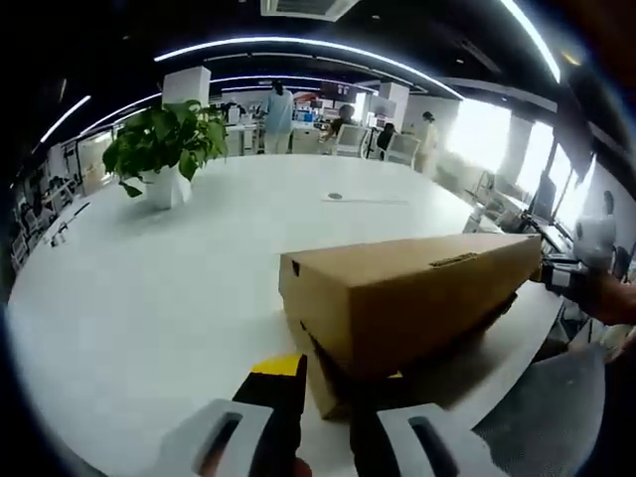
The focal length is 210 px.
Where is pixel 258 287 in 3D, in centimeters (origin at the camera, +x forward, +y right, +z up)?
(28.8, -9.9, -4.1)

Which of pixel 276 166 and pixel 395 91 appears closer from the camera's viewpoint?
pixel 276 166

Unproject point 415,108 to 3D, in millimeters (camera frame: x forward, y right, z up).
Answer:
(4097, 2319, 3962)

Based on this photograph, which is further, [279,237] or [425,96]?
[425,96]

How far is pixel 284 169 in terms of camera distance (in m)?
0.74

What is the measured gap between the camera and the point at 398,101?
3999mm

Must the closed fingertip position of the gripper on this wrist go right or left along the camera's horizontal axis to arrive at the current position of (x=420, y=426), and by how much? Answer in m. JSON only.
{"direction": "right", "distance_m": 0.035}

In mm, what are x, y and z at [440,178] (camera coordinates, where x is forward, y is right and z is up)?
(3628, 2324, 1664)

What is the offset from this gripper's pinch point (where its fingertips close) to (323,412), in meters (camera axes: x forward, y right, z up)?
(0.031, -0.001, -0.091)

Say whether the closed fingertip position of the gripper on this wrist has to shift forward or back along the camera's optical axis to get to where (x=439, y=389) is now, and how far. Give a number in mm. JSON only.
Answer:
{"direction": "forward", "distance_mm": 67}

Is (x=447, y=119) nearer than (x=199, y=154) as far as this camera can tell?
No

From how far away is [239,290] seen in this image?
0.28 m

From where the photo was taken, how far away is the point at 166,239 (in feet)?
1.12

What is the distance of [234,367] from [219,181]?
62.2 centimetres

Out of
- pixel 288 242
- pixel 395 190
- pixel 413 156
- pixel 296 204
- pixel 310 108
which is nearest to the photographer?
pixel 288 242

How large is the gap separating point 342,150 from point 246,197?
2.25m

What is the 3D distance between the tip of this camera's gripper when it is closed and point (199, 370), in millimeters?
169

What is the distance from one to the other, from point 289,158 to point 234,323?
2.819ft

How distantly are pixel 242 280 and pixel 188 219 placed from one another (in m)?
0.27

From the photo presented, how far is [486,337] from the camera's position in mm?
251

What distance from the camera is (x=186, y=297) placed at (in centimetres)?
25.0

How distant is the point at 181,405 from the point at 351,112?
2.98 meters

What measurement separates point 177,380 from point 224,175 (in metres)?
0.70

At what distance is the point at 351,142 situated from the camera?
233.2 cm

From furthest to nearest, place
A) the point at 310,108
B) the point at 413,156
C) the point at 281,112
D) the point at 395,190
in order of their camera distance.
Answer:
the point at 310,108, the point at 413,156, the point at 281,112, the point at 395,190

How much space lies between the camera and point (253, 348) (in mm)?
216

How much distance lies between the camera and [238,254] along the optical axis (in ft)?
1.11
